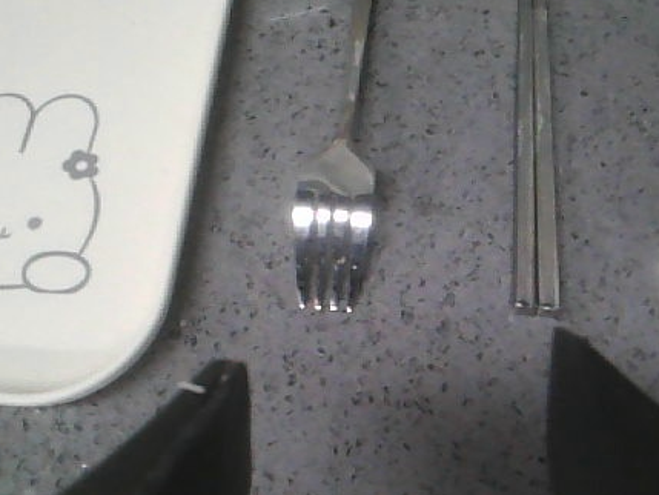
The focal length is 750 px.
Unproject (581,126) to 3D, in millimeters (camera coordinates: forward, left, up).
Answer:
(247, -85, 40)

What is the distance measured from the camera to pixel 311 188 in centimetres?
24.6

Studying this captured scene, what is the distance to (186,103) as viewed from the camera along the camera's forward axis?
26.3cm

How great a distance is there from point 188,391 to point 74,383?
13.7cm

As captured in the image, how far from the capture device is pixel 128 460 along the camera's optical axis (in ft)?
0.286

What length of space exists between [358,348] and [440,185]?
0.060m

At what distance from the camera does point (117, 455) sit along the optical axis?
8.9 centimetres

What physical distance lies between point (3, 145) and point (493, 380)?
7.00 inches

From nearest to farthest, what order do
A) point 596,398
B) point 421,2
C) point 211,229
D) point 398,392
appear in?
point 596,398 < point 398,392 < point 211,229 < point 421,2

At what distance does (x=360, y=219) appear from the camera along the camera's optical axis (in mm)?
240

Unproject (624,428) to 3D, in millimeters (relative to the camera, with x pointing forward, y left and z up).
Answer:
(87, -34, -21)

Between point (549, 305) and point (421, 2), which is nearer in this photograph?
point (549, 305)

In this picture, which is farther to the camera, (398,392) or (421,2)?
(421,2)

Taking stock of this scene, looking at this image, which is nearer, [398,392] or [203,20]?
[398,392]

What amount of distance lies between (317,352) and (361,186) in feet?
0.181

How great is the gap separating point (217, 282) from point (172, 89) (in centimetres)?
7.4

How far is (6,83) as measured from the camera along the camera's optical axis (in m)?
0.273

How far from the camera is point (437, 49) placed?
0.869 feet

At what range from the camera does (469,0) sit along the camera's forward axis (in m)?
0.272

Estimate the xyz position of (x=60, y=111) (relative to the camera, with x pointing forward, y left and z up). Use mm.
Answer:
(266, 92, 47)

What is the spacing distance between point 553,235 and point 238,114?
0.373 ft

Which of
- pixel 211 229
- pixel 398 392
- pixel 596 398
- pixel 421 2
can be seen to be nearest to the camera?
pixel 596 398

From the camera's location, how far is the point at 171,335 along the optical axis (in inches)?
9.19
